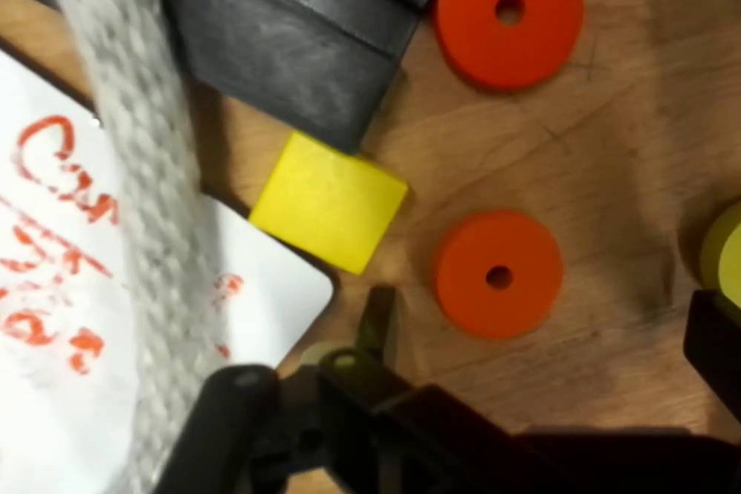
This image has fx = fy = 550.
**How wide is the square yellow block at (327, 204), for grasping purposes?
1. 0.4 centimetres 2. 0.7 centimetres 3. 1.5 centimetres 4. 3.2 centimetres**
4. 3.2 centimetres

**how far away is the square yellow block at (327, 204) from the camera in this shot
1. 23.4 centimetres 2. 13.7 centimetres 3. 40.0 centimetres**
2. 13.7 centimetres

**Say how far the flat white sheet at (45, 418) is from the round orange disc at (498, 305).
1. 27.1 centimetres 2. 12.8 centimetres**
2. 12.8 centimetres

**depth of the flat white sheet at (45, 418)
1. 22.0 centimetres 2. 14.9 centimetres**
2. 14.9 centimetres

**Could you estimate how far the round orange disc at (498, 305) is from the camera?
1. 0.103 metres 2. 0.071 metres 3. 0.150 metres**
3. 0.150 metres

